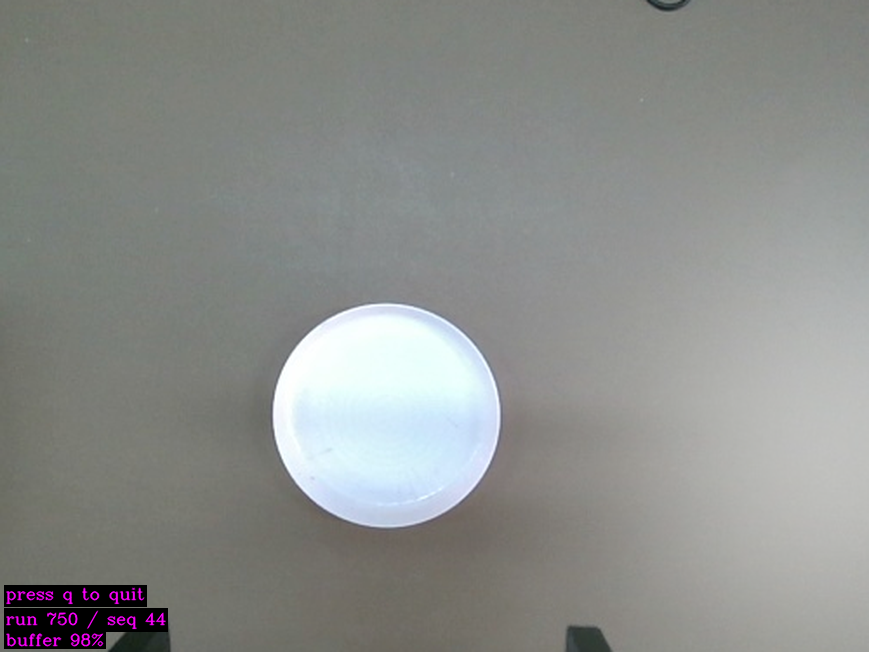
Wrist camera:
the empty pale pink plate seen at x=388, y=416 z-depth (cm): 56
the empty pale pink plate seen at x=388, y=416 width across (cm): 18
